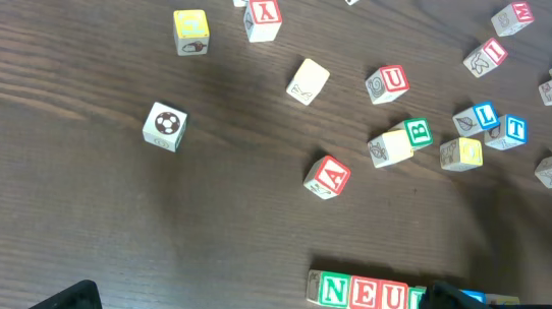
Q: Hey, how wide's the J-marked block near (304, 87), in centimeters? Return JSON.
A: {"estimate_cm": 2.9}
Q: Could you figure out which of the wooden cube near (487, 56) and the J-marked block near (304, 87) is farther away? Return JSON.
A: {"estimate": "wooden cube"}
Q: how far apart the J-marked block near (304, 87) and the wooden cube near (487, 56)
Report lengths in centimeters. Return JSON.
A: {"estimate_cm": 25.3}
